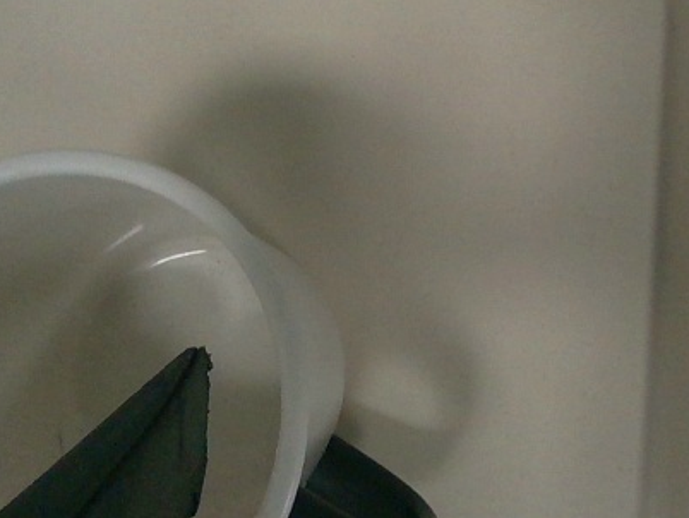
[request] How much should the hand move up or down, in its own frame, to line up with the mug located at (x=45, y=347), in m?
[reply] The gripper should go 0.059 meters down.
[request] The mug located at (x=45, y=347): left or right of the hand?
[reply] My answer: left.
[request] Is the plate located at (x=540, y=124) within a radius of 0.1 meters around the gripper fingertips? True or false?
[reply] false
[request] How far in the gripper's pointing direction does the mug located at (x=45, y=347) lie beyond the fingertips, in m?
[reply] Around 0.065 meters to go.
